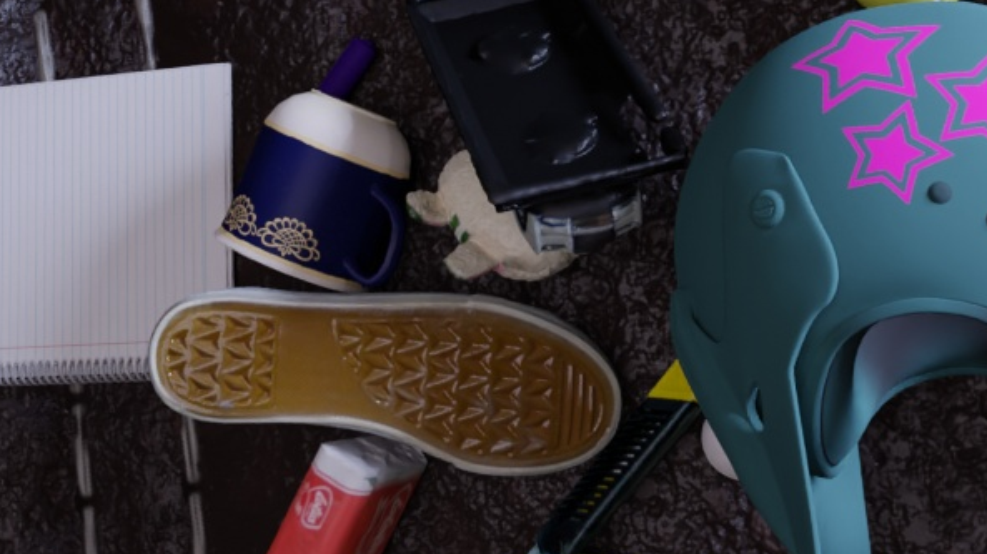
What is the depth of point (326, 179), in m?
0.752
